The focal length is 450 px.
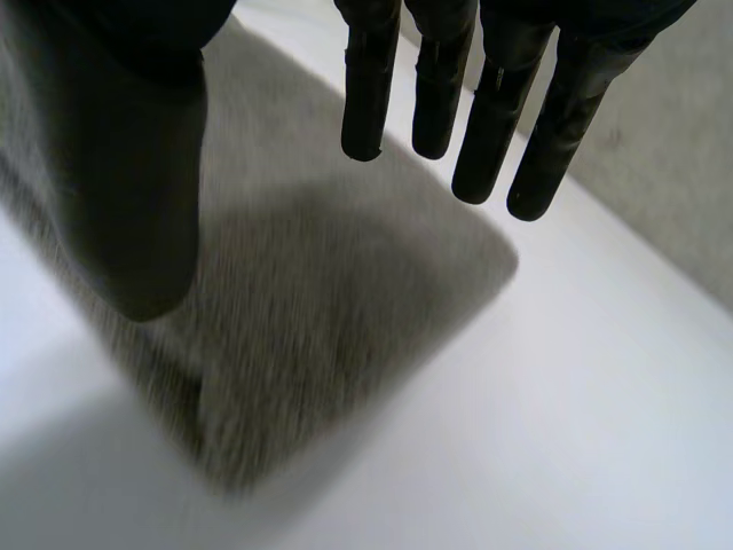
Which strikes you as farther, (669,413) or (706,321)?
(706,321)

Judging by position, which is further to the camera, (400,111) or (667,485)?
(400,111)

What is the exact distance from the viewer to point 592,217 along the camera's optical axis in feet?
1.781

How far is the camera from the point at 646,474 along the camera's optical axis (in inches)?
9.35

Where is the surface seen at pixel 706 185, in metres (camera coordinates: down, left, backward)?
(-0.107, -0.424, -0.551)

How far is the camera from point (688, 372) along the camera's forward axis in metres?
0.351

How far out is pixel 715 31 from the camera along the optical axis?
0.509 metres

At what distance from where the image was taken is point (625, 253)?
508 millimetres

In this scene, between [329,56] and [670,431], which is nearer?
[670,431]

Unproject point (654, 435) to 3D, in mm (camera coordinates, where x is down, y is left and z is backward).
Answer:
(97, -173, -264)

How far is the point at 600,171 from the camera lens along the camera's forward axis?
2.014ft

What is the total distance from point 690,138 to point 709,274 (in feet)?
0.575

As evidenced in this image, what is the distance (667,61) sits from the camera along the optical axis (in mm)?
540

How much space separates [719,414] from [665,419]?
8.2 cm

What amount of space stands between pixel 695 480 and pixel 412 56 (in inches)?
23.34

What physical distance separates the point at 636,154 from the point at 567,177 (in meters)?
0.086

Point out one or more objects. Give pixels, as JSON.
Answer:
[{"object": "towel", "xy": [345, 298]}]

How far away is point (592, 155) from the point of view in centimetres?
61.4
